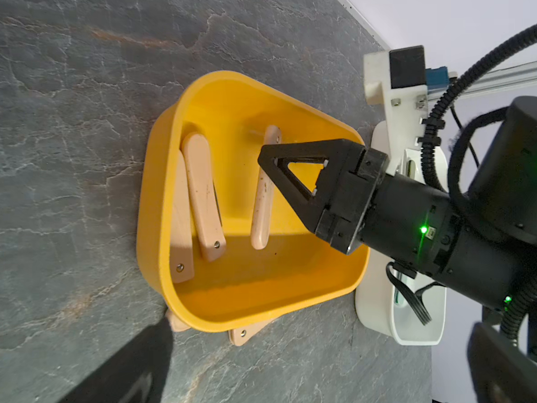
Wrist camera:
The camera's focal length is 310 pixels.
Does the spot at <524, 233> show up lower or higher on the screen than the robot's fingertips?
higher
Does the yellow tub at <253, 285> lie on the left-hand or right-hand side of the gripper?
left
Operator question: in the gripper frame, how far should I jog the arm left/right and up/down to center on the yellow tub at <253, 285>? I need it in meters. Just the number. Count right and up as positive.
(-0.050, -0.121)
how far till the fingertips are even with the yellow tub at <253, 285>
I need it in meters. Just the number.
0.137
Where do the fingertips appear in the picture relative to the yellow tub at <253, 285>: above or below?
below
